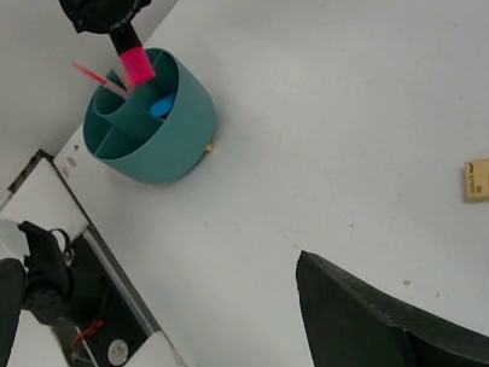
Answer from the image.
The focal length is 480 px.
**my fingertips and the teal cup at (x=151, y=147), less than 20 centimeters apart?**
No.

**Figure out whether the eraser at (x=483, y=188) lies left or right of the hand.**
Right.

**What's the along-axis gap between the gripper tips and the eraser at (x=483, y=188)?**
0.168 meters.

